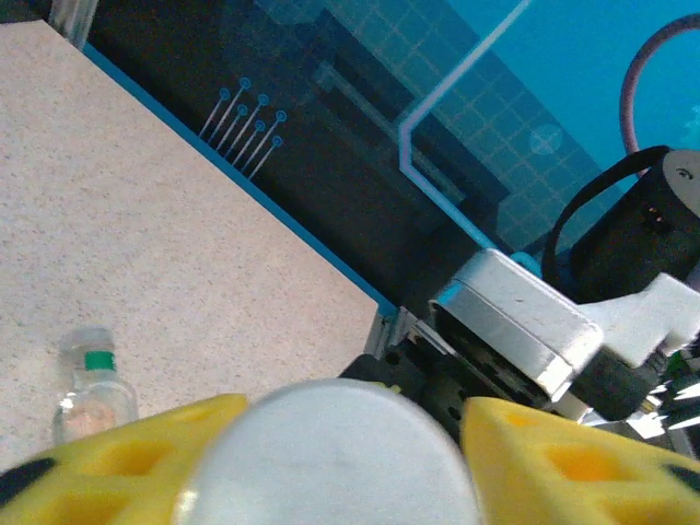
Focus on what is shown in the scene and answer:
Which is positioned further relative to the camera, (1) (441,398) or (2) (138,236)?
(2) (138,236)

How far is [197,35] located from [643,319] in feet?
2.33

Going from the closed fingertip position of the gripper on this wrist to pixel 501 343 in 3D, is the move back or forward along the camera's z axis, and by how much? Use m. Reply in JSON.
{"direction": "forward", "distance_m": 0.020}

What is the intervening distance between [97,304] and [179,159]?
0.29m

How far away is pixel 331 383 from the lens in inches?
2.98

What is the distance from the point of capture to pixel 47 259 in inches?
17.78

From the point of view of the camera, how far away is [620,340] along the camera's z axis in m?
0.11

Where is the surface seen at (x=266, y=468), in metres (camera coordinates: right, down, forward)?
(-0.013, 0.031, 0.064)

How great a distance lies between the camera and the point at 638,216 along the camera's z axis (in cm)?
16.5

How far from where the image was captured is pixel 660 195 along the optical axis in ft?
0.52

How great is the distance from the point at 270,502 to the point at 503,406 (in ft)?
0.16

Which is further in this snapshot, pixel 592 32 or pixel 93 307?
pixel 592 32

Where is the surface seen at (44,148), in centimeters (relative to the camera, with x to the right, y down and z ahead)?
(-38.1, -14.2, 52.5)

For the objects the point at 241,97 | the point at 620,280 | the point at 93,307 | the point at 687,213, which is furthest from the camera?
the point at 241,97

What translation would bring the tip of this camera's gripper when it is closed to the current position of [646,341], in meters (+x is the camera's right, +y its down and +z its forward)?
(0.076, -0.013, 0.017)

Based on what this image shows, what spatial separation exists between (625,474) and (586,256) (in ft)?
0.48

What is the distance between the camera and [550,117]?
22.53 inches

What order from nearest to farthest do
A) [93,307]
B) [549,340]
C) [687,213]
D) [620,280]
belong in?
[549,340] < [687,213] < [620,280] < [93,307]

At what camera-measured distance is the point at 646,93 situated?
1.730 ft

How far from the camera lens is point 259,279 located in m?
0.63

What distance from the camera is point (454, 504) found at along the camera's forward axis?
63 mm

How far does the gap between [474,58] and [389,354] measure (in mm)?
510

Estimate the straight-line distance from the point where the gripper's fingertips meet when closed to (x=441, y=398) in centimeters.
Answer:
8.5

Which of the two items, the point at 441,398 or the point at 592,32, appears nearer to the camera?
the point at 441,398

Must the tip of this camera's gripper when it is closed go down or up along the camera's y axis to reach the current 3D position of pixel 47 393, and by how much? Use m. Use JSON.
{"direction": "down", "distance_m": 0.086}

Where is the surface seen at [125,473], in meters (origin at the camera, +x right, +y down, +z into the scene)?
(-0.037, 0.035, 0.070)

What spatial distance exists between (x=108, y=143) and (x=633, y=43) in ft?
2.27
